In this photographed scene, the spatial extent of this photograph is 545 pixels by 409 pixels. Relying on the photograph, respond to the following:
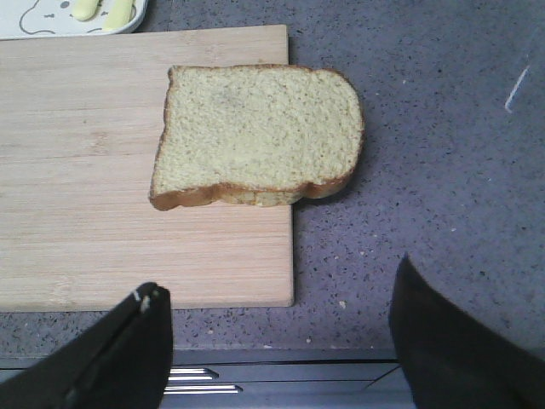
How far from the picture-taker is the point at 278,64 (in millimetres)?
318

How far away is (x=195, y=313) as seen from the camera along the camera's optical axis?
10.48 inches

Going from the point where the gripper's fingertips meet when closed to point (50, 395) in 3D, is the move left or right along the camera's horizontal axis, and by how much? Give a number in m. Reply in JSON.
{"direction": "left", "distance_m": 0.037}

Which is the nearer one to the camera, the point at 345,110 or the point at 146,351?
the point at 146,351

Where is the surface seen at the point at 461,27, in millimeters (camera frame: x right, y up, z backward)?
(166, 145, -368)

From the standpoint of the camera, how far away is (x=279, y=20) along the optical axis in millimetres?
391

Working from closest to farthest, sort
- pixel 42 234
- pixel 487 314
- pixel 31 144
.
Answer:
pixel 487 314, pixel 42 234, pixel 31 144

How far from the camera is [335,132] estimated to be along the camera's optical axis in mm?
284

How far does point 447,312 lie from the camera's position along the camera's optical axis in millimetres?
90

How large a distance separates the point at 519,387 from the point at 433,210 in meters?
0.235

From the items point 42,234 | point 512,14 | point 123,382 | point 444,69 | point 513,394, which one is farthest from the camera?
point 512,14

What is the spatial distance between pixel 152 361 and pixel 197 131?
0.696 feet

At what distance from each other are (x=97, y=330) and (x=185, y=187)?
0.618ft

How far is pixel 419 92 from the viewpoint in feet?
1.105

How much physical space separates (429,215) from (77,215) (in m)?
0.239

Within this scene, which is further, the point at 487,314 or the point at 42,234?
the point at 42,234

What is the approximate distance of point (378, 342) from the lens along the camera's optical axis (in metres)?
0.248

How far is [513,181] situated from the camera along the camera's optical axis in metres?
0.292

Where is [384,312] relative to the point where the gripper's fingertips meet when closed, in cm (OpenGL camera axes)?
(6.7, -4.0, -14.0)

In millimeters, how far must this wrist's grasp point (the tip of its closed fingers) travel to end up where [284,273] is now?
141

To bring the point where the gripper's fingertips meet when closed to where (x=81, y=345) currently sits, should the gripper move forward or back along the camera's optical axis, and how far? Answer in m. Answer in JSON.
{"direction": "back", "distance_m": 0.035}

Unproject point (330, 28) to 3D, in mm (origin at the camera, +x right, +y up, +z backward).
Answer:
(55, 150, -381)

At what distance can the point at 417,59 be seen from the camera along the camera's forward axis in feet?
1.163

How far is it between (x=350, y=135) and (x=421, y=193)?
0.066 metres

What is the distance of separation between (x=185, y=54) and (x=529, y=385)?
1.130ft

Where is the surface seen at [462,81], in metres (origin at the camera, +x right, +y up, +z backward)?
(0.155, 0.091, -0.339)
